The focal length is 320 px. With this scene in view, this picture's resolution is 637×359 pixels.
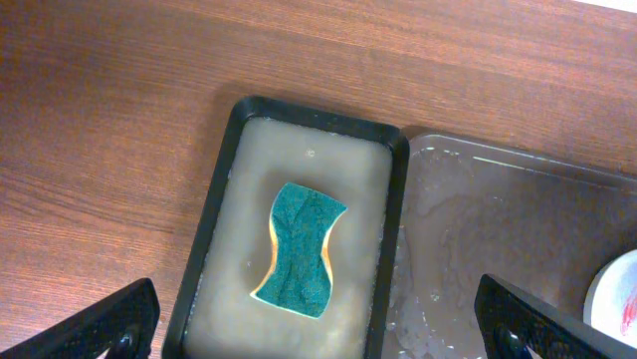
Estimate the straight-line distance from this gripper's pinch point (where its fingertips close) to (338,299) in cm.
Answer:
24.8

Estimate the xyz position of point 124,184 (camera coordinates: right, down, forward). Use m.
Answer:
(-0.207, 0.005, 0.341)

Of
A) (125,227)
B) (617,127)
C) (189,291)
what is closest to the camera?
(189,291)

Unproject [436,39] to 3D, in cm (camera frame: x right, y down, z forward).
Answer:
(15.6, -18.7, 42.8)

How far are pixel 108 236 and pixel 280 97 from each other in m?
0.24

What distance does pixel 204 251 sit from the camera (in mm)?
317

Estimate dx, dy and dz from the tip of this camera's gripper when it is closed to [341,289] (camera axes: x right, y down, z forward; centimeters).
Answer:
(2.4, 7.8, 23.4)

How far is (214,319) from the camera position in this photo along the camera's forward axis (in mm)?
312

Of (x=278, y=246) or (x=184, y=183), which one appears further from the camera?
(x=184, y=183)

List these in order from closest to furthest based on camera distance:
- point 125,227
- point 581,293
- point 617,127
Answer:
1. point 125,227
2. point 581,293
3. point 617,127

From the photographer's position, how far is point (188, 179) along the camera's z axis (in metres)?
0.35

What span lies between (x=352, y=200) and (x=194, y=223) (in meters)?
0.17

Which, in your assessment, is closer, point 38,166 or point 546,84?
point 38,166

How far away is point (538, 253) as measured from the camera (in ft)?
1.18

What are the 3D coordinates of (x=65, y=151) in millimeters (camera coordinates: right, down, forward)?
(-275, -31, 345)

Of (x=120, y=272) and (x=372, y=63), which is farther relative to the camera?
(x=372, y=63)

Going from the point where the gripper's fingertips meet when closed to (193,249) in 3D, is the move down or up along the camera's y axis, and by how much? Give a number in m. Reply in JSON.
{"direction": "down", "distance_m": 0.030}

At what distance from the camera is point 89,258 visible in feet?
1.04

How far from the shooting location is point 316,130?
37.1 centimetres

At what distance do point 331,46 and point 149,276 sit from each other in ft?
1.10

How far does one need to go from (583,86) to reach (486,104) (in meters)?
0.15

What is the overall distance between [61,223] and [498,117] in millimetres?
509

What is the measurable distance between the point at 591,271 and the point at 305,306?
0.33 meters

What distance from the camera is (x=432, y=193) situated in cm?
36.8

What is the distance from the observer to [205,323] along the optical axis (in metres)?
0.31

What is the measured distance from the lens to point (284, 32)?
0.41m

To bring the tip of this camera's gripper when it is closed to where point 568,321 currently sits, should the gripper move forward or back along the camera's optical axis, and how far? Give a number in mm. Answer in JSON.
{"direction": "back", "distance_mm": 26}
